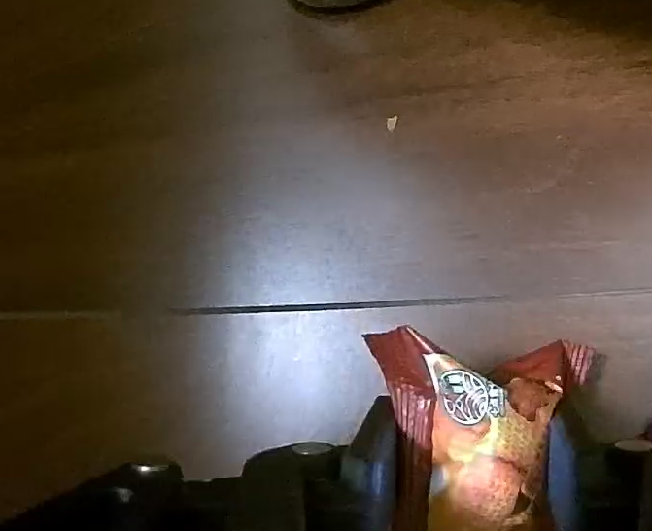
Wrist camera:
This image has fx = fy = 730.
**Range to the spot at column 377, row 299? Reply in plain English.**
The range from the camera to the spot at column 377, row 299 is 7.7 inches.

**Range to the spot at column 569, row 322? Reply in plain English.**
The range from the camera to the spot at column 569, row 322 is 7.2 inches.

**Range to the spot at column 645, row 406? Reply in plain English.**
The range from the camera to the spot at column 645, row 406 is 6.8 inches.

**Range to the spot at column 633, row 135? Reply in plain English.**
The range from the camera to the spot at column 633, row 135 is 7.3 inches.

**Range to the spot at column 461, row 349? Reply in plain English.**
The range from the camera to the spot at column 461, row 349 is 7.4 inches.

